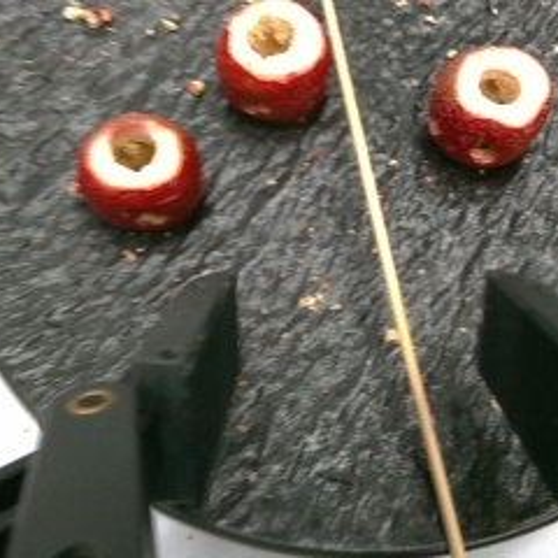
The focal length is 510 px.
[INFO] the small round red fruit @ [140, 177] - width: 2.8 centimeters
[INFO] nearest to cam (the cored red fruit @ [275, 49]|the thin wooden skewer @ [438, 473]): the thin wooden skewer
